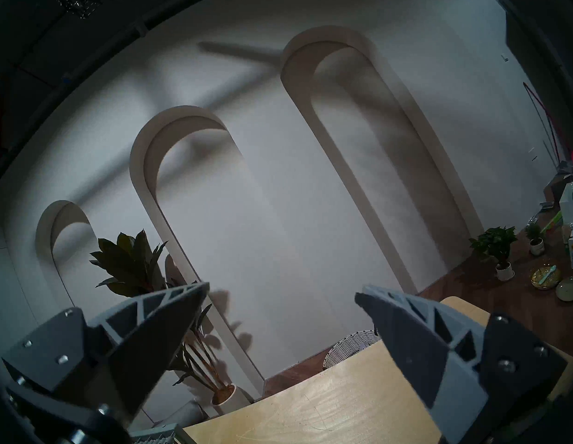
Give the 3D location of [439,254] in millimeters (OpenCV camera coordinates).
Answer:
(1233, 259, 1704)

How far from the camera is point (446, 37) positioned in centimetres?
150.5

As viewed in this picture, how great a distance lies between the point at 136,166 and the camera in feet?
5.286

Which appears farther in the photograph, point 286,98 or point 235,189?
point 235,189

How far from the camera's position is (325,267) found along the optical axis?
5.072 feet

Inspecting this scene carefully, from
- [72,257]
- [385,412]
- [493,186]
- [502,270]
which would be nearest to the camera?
[385,412]

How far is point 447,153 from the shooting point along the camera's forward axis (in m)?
1.509

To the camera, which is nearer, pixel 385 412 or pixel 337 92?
pixel 385 412

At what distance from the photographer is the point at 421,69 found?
1511 mm

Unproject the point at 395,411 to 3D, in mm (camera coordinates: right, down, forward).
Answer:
(150, 260, 262)

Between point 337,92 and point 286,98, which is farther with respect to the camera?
point 337,92

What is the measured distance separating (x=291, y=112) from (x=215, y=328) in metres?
1.625

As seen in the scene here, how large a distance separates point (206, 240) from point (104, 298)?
108.9cm

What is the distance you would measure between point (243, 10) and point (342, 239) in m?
1.947

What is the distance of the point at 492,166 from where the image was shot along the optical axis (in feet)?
4.914

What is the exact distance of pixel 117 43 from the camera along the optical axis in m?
1.503

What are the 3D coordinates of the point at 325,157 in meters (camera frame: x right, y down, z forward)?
(0.265, -0.438, 1.529)

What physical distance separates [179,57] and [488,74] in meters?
2.565

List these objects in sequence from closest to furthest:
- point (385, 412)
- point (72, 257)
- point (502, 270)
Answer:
point (385, 412)
point (502, 270)
point (72, 257)

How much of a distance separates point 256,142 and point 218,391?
5.816ft

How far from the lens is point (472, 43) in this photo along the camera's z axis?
1.710 meters

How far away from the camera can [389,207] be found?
171.3 cm

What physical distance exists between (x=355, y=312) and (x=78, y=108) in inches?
110.14
